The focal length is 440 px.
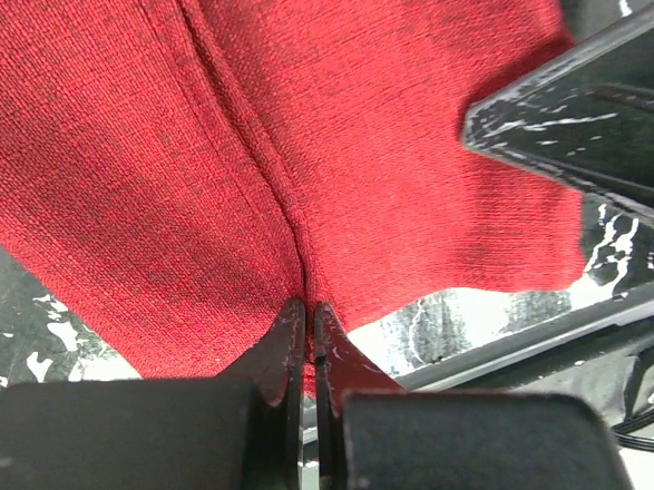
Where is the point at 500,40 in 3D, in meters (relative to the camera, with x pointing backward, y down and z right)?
(-0.121, -0.056, 0.048)

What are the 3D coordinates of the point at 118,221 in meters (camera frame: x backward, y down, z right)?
(-0.121, -0.007, -0.059)

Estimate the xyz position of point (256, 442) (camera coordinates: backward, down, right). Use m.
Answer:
(-0.040, 0.018, -0.007)

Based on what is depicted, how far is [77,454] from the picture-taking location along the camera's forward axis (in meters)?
0.030

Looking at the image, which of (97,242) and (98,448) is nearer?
(98,448)

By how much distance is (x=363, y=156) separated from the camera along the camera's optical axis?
0.444 feet

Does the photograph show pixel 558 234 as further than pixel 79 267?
Yes

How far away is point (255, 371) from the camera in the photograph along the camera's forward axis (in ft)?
0.278

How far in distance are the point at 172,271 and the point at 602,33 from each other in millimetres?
127

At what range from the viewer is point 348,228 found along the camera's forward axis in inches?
5.83

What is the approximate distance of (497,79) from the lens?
12.7 cm

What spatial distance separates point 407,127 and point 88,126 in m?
0.088

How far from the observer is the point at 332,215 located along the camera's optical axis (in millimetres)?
144

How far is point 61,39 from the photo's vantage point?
9.8 centimetres

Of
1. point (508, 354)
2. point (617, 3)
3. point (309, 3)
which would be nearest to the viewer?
point (309, 3)

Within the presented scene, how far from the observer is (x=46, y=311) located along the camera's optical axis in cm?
14.6

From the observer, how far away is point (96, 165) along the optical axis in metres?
0.113

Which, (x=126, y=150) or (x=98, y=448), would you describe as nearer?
(x=98, y=448)

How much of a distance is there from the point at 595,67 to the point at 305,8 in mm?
70

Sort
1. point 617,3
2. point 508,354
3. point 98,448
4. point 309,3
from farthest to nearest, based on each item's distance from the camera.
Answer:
point 508,354 > point 617,3 > point 309,3 > point 98,448

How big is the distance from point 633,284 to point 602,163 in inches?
5.60

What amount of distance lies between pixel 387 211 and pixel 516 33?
6.3 centimetres

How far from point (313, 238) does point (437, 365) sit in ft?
0.366
